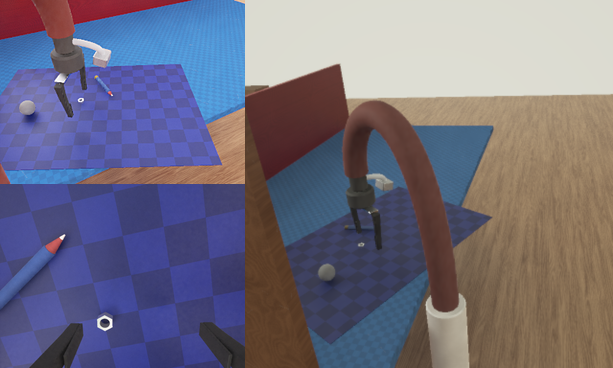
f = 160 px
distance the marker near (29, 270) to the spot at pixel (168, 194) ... 0.150m.
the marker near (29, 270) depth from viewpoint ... 0.156m.
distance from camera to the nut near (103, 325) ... 0.178m.
